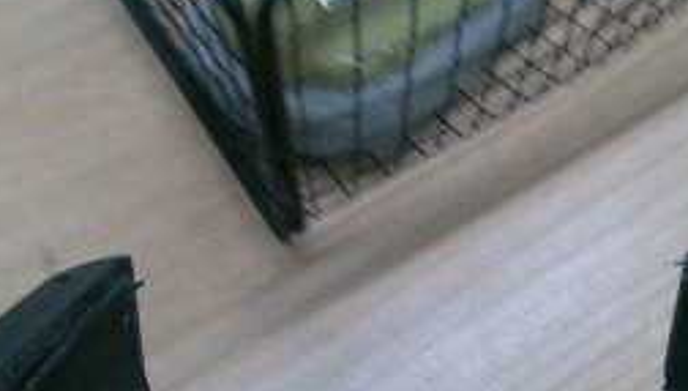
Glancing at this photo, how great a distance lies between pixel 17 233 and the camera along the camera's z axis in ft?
0.56

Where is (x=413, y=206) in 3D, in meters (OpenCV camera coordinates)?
(0.020, 0.003, 0.174)

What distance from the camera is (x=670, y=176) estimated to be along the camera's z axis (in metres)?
0.18

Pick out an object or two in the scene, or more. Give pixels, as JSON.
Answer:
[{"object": "mesh", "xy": [402, 12]}]

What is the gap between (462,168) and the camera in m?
0.18

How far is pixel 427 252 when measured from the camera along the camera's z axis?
16.6cm

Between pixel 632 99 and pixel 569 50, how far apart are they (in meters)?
0.03

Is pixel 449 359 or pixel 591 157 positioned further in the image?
pixel 591 157

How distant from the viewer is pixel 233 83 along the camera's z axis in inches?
6.51

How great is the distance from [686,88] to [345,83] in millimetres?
117

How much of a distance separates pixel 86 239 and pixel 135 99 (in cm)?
5.4

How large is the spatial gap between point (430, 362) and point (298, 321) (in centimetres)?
3.6

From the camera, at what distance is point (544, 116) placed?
0.19 metres

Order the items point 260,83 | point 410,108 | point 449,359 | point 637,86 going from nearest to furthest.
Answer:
point 260,83
point 449,359
point 410,108
point 637,86

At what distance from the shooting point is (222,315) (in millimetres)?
156

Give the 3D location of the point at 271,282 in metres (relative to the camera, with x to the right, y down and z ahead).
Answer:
(-0.020, 0.024, 0.161)

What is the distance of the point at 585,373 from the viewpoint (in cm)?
14.5

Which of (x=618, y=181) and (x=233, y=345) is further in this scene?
(x=618, y=181)
